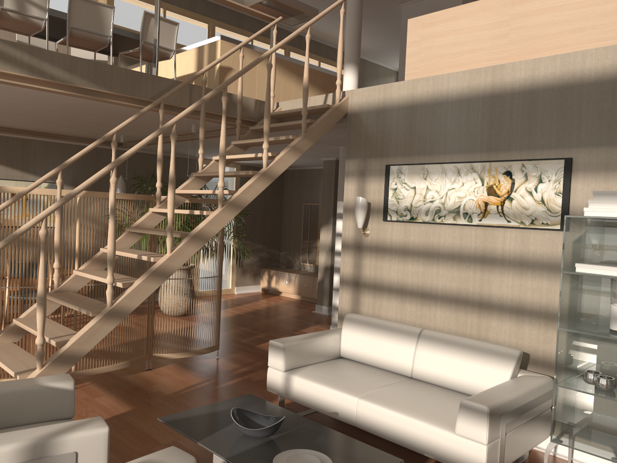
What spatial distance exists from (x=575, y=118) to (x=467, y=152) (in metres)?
0.79

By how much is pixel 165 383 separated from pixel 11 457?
8.59 ft

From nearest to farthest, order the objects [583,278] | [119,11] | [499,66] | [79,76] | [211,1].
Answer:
[583,278] → [499,66] → [79,76] → [119,11] → [211,1]

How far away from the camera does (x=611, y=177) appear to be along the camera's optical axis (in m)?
3.39

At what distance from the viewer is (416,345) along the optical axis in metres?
3.87

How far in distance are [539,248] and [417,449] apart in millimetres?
1624

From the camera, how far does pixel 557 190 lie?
361 centimetres

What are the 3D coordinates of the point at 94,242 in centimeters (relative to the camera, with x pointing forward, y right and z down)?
(446, -178, 9)

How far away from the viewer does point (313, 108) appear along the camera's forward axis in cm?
499

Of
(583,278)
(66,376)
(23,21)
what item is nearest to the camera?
(66,376)

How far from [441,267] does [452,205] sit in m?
0.50

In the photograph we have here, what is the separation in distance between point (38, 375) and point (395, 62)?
1095cm

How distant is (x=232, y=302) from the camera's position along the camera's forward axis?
886 cm

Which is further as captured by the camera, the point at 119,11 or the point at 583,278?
the point at 119,11

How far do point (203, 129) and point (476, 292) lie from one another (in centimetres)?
281

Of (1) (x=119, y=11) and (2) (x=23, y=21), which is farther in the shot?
(1) (x=119, y=11)

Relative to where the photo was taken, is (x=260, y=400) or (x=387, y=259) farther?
(x=387, y=259)

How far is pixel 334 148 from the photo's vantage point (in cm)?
697

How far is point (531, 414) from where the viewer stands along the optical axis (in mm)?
3178

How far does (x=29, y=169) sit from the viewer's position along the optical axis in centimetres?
726

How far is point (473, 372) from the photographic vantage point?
3.51 metres

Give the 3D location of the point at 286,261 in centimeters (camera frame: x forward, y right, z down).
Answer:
(1046, -43, 58)

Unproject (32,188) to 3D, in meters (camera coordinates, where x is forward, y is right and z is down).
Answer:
(3.96, -2.04, -0.31)
